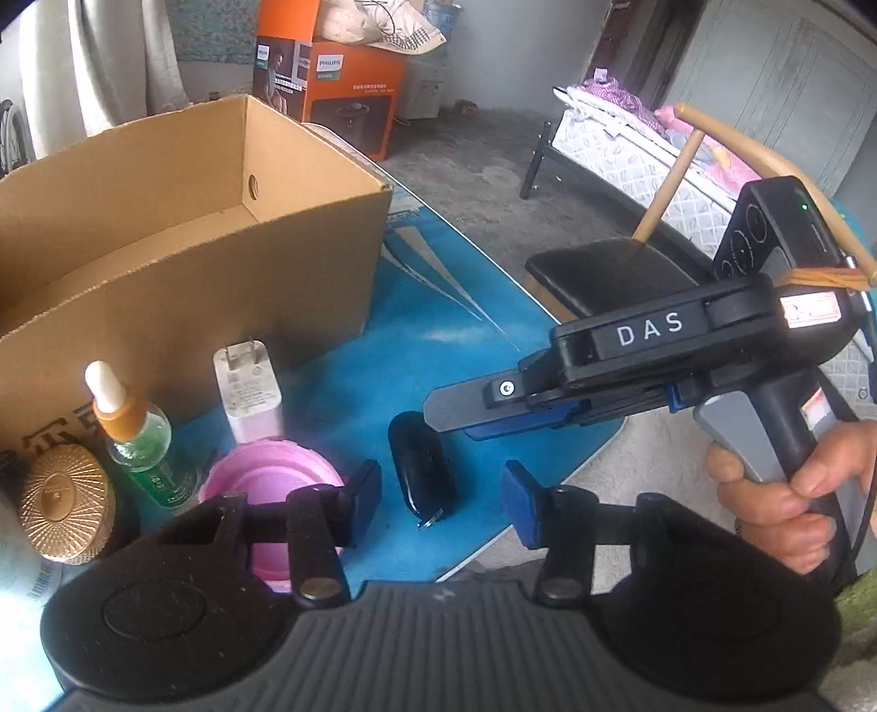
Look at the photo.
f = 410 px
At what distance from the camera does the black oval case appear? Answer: 216 millimeters
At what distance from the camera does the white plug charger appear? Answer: 170 millimeters
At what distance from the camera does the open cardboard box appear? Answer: 297 millimeters
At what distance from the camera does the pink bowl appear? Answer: 183 millimeters
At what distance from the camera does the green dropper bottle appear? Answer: 125 millimeters
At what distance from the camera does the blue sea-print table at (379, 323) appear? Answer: 282 millimeters
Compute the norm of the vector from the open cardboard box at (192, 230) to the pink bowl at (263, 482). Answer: 250 millimeters
